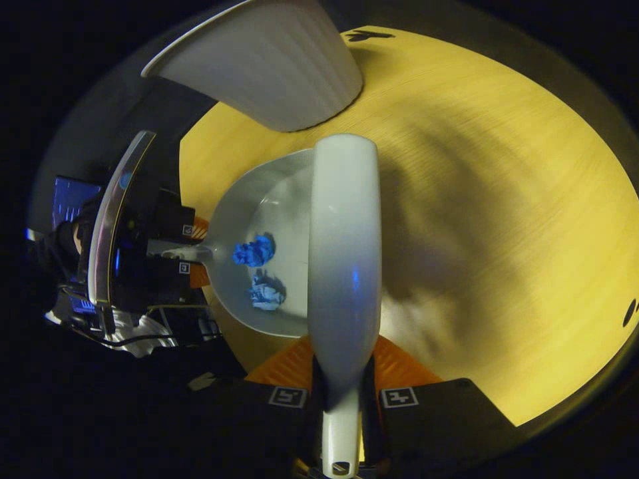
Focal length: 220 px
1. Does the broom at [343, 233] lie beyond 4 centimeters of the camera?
yes
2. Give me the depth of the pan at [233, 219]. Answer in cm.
The depth is 26 centimeters.
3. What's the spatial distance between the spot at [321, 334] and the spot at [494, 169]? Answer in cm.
The distance is about 23 centimeters.
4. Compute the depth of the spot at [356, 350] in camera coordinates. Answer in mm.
The spot at [356, 350] sits about 87 millimeters away.
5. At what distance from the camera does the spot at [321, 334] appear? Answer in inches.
Looks like 4 inches.
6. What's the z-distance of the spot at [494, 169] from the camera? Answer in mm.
I'd say 152 millimeters.
